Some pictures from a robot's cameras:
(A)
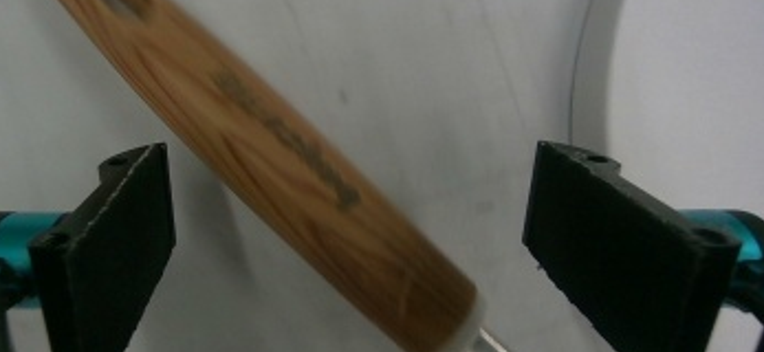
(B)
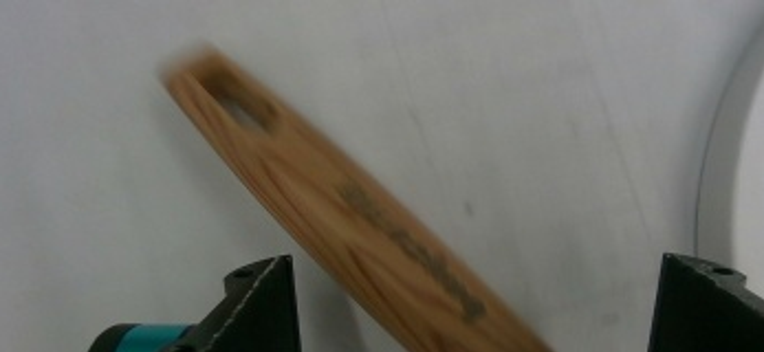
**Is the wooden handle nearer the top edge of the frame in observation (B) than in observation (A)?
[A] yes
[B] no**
[B] no

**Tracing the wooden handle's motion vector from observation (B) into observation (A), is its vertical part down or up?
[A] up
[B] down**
[A] up

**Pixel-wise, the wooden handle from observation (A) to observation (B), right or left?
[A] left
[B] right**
[B] right

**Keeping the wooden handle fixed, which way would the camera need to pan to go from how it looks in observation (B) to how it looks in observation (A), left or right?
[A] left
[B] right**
[B] right

